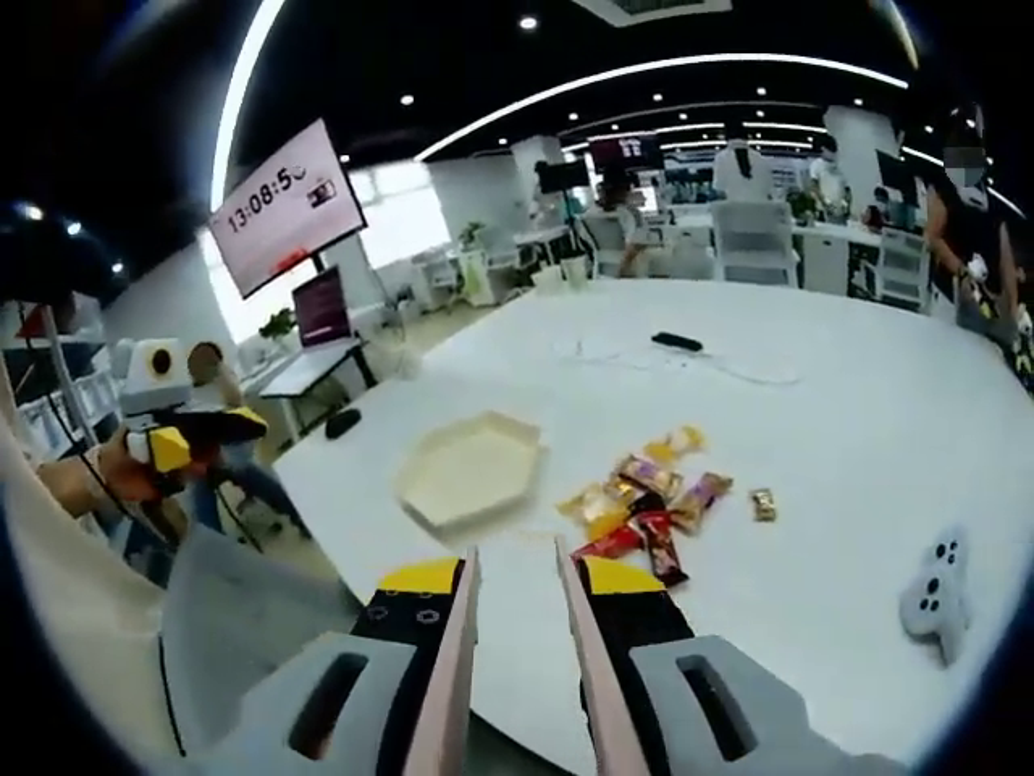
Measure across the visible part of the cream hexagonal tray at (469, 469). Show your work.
Physical span ≈ 21.6 cm
Edge pixels: (395, 493), (540, 445)
Apparent span = √((540 - 395)² + (493 - 445)²) = 153 px
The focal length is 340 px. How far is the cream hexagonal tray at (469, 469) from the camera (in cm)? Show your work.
Distance = focal length · physical span / apparent span = 340 · 21.6 / 153 = 48.0 cm
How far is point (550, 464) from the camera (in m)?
0.455
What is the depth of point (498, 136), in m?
4.670
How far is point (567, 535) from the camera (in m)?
0.351
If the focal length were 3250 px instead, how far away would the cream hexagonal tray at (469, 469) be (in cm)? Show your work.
Distance = focal length · physical span / apparent span = 3250 · 21.6 / 153 = 458.8 cm
